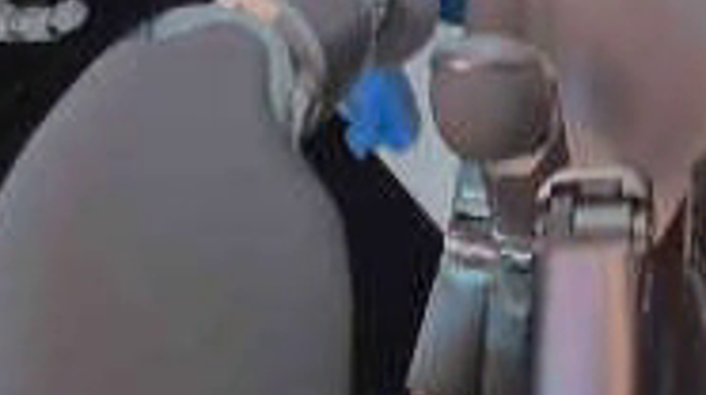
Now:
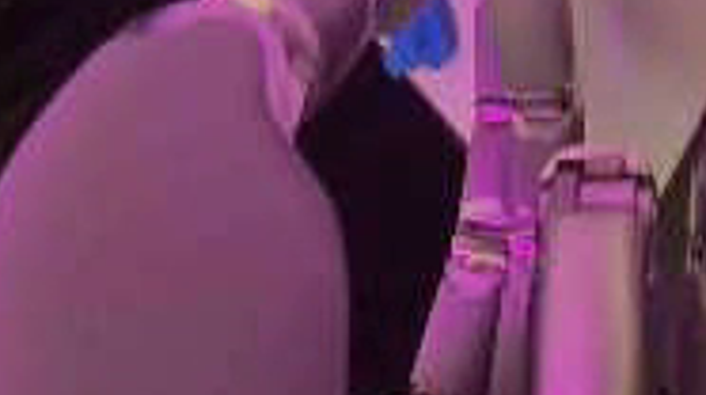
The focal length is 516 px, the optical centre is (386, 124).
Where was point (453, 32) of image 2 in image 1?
[416, 116]
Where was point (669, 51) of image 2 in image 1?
[637, 158]
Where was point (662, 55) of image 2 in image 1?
[629, 161]
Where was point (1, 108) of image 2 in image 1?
out of view
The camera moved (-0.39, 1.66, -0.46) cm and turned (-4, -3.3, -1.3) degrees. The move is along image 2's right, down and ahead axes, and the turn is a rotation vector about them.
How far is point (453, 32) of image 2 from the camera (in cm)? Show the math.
In image 1: (416, 116)
Lens distortion: too large to triangulate
Depth by eye ≈ 23.5 cm
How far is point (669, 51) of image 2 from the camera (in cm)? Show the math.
In image 1: (637, 158)
Lens distortion: too large to triangulate
Depth by eye ≈ 13.2 cm
